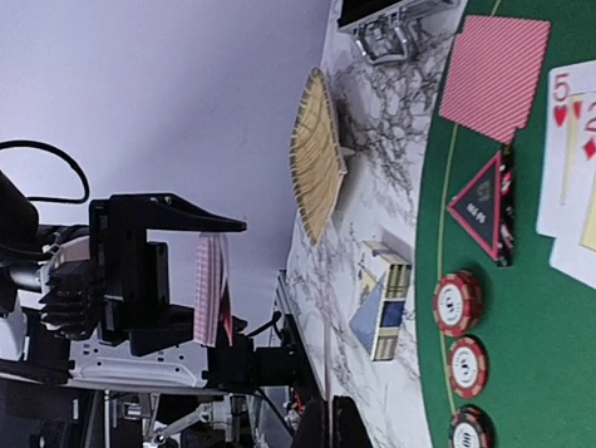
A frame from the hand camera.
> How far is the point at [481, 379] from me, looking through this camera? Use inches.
9.2 inches
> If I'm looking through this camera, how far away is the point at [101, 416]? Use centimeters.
102.2 centimeters
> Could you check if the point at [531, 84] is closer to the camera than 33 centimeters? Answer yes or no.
yes
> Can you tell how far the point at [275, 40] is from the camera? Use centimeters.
64.6 centimeters
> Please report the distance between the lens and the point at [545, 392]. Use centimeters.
18.4 centimeters
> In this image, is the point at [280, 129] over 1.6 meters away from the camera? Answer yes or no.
no
